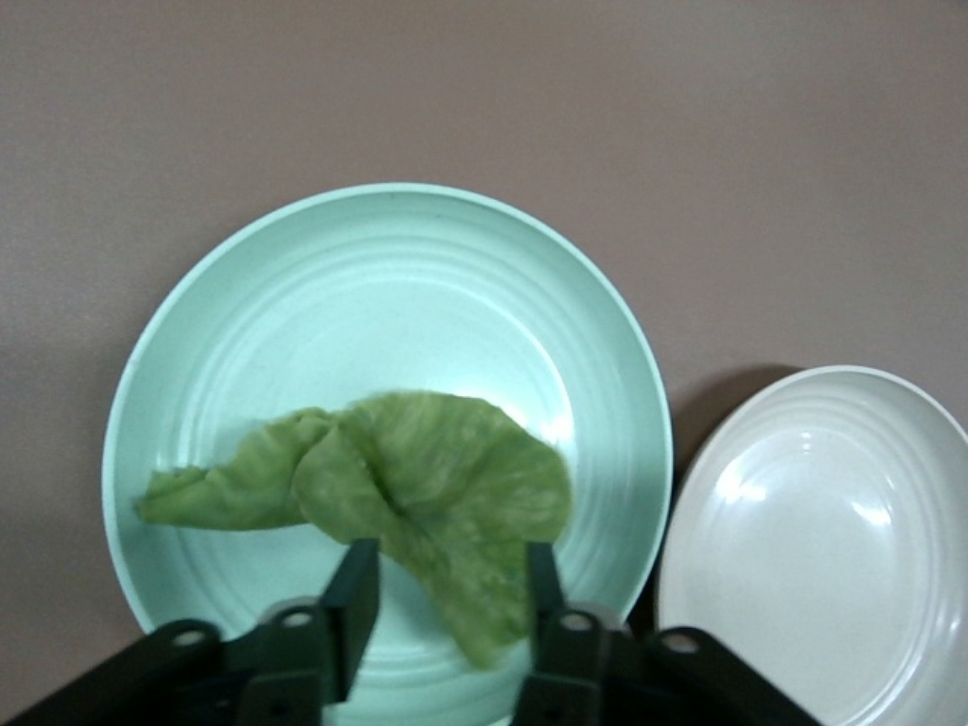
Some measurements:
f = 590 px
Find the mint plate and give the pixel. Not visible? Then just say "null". (226,318)
